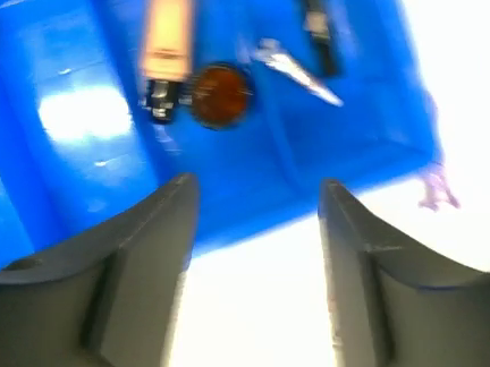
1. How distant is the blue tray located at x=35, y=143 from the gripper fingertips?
Around 22.6 centimetres
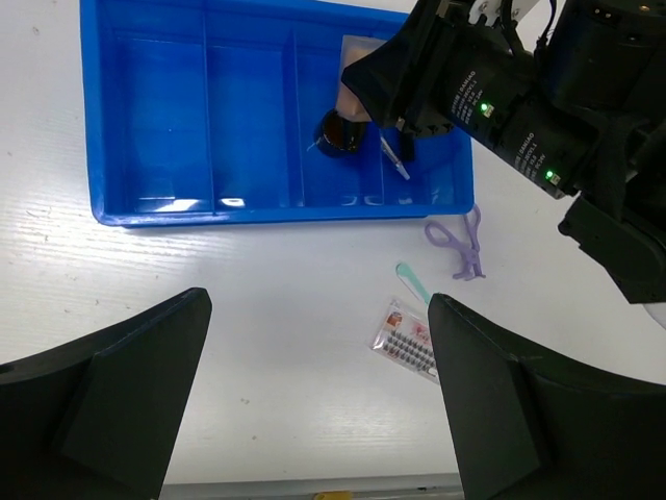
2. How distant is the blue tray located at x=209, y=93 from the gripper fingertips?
Around 34.4 centimetres
